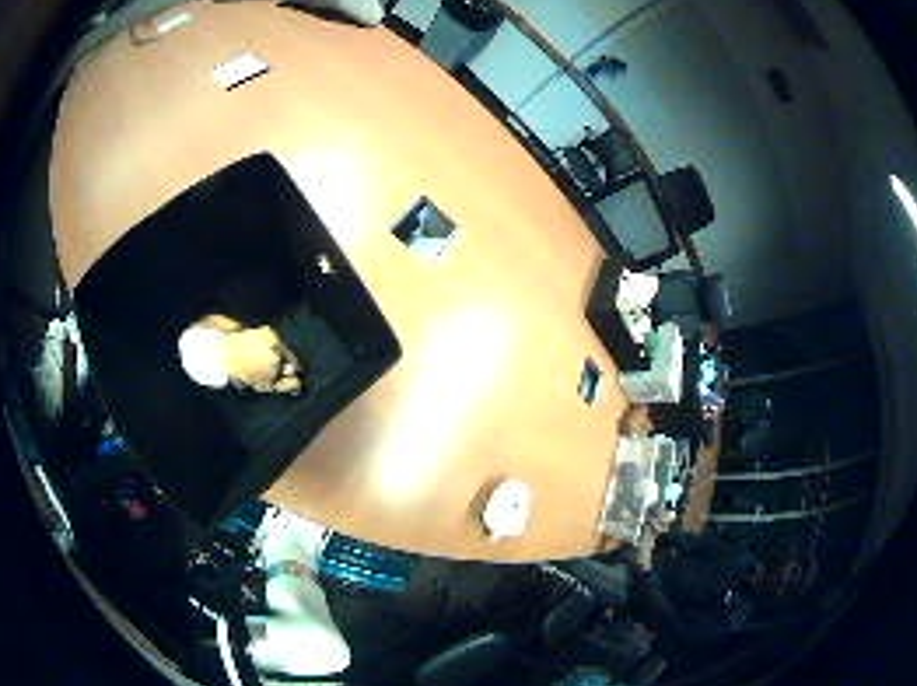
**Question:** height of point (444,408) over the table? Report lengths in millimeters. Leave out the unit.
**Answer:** 0

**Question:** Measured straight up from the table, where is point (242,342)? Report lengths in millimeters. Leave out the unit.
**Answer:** 111

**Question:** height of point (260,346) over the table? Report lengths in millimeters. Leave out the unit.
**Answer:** 120

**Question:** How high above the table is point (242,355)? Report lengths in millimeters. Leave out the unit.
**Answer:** 111

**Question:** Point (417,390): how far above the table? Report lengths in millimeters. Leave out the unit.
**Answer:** 0

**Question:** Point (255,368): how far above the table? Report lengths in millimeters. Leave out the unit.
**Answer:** 107

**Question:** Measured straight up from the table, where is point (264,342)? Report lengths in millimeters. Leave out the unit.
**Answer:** 123

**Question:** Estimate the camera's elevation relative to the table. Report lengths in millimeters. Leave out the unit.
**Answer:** 547

